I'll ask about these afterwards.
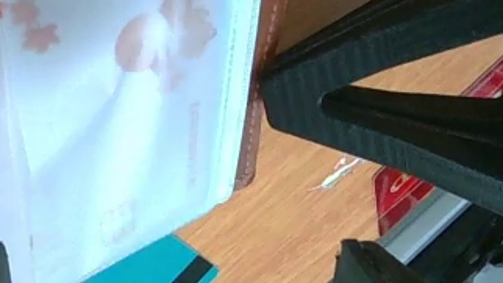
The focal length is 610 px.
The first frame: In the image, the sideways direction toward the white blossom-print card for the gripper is left.
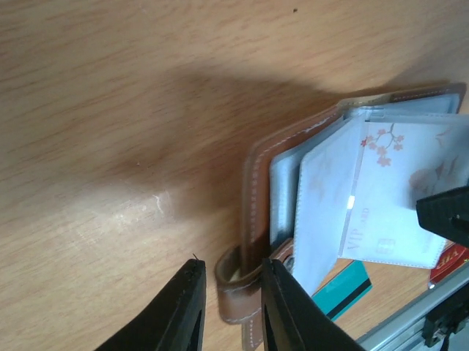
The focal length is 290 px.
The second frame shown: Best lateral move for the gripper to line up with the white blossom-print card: right.
